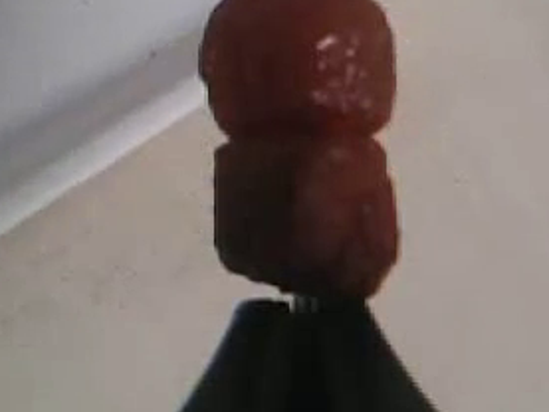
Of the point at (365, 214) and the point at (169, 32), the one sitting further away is the point at (169, 32).
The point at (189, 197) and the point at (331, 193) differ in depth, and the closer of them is the point at (331, 193).
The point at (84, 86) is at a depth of 21.2 cm.
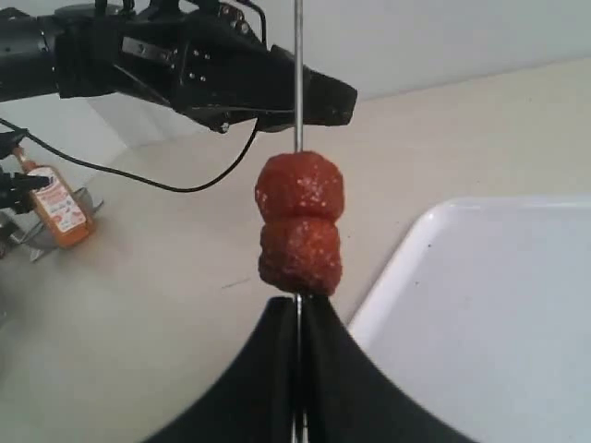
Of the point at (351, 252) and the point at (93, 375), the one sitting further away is the point at (93, 375).
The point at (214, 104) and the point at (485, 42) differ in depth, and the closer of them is the point at (214, 104).
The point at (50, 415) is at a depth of 51.1 cm.
